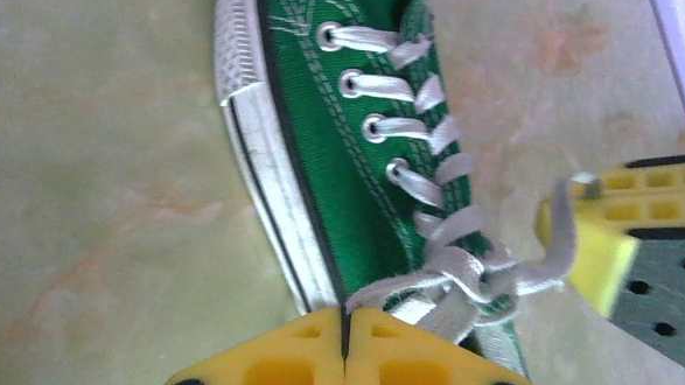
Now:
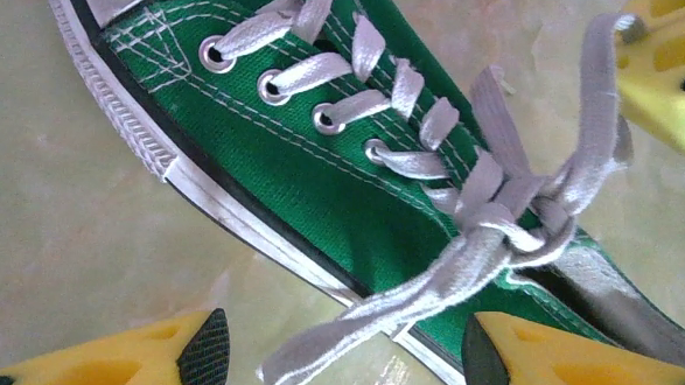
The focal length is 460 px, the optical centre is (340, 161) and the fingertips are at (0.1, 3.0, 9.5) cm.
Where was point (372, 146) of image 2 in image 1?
[396, 163]
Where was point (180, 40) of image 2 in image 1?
[314, 10]
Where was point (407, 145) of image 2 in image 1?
[423, 172]
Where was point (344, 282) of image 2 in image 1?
[322, 254]
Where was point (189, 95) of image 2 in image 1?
[295, 48]
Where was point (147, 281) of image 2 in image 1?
[159, 168]
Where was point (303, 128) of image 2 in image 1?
[353, 125]
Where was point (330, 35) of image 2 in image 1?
[410, 72]
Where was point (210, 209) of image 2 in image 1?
[251, 139]
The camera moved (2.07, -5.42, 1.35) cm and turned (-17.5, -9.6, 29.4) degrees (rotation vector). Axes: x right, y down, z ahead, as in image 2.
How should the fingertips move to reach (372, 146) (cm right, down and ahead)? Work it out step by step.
Match in image 1: (396, 163)
Lens distortion: small
Corrected for the turn = (396, 163) rotated by (17.5, 9.6, -29.4) degrees = (435, -30)
Shift in y = -30 − 146 = -176 px
Pixels from centre = -30 − 161 = -191 px
Depth = (focal length × move down − pixels from centre × move ahead) / shift = (460 × (-5.42) − (-191) × 1.35) / (-176) = (-2493.2 − (-257.85)) / (-176) = -2235.35 / (-176) = 12.7 cm
Right of the camera = (x − centre x) × depth / focal length = (372 − 340) × 12.7 / 460 = 0.9 cm
Down from the camera = (y − centre y) × depth / focal length = (146 − 161) × 12.7 / 460 = -0.4 cm
Offset = (right, down, depth) − fingertips = (0.9, -0.4, 12.7) − (0.1, 3.0, 9.5) = (0.8, -3.4, 3.2) cm
Would closing now pinch that exact spot? no
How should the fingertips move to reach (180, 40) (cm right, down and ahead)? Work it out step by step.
Match in image 1: (314, 10)
Lens distortion: small
Corrected for the turn = (314, 10) rotated by (17.5, 9.6, -29.4) degrees = (270, -141)
Shift in y = -141 − 40 = -181 px
Pixels from centre = -141 − 161 = -302 px
Depth = (focal length × move down − pixels from centre × move ahead) / shift = (460 × (-5.42) − (-302) × 1.35) / (-181) = (-2493.2 − (-407.7)) / (-181) = -2085.5 / (-181) = 11.5 cm
Right of the camera = (x − centre x) × depth / focal length = (180 − 340) × 11.5 / 460 = -4.0 cm
Down from the camera = (y − centre y) × depth / focal length = (40 − 161) × 11.5 / 460 = -3.0 cm
Offset = (right, down, depth) − fingertips = (-4.0, -3.0, 11.5) − (0.1, 3.0, 9.5) = (-4.1, -6.0, 2.0) cm
Would closing now pinch that exact spot? no
